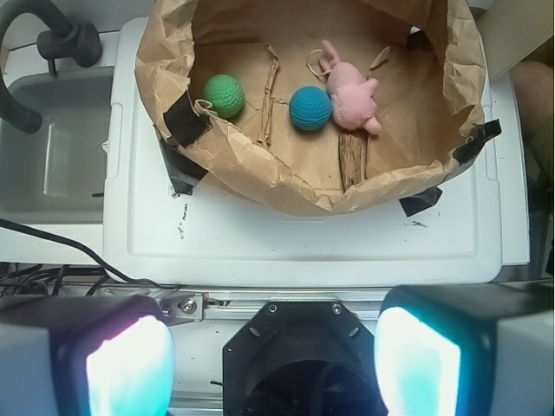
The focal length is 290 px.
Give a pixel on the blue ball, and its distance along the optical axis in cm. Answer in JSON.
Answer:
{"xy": [311, 109], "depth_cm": 26.2}

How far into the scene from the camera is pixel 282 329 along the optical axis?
0.854ft

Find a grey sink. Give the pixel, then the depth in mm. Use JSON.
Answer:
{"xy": [52, 155], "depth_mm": 311}

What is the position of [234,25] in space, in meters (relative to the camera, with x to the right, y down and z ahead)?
(-0.031, -0.196, 0.291)

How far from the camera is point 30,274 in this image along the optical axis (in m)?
0.29

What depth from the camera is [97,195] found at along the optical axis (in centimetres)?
29.9

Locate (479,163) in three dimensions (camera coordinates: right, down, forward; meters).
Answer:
(0.228, -0.051, 0.287)

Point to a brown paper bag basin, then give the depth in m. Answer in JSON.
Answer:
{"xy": [286, 186], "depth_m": 0.168}

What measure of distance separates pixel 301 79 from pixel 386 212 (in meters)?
0.17

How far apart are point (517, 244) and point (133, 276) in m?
0.40

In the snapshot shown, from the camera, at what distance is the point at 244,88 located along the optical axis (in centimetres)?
29.8

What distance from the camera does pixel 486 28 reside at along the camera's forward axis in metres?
0.28

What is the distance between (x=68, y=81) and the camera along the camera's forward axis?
31.4 cm

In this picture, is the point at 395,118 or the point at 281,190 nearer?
the point at 281,190

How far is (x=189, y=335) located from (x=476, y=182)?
33.3 cm

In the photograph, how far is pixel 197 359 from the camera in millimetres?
278

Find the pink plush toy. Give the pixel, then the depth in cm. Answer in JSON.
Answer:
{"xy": [350, 96], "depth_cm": 26.2}

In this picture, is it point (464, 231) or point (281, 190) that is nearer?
point (281, 190)

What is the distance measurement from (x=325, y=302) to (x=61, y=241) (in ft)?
0.91

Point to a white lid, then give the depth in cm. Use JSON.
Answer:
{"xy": [304, 238], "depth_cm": 28.3}

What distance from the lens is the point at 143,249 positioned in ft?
0.94
